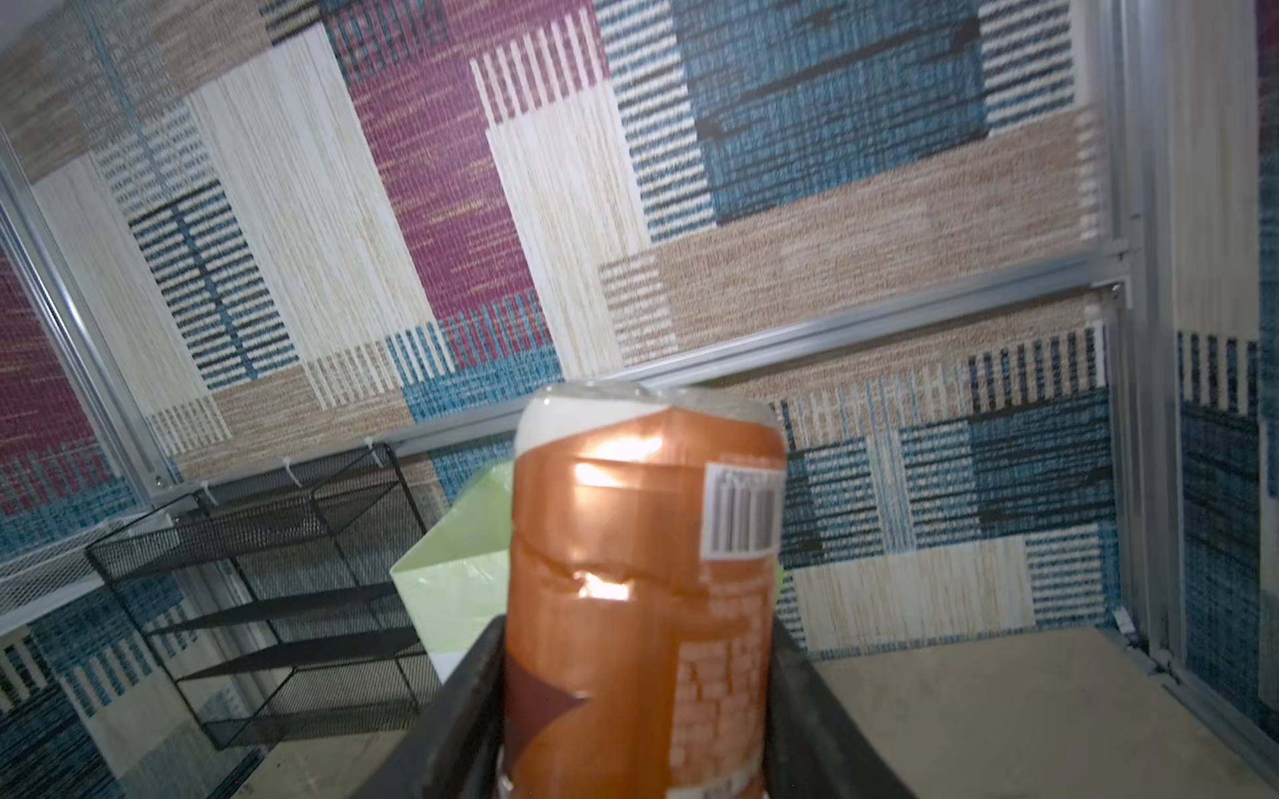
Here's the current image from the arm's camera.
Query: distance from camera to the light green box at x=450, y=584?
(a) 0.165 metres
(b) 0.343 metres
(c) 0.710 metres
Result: b
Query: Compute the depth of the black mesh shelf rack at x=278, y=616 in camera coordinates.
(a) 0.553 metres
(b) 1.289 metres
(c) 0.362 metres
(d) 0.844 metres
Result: a
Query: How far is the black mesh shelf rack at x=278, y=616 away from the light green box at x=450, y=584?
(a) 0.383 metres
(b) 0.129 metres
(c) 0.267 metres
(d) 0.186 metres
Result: a
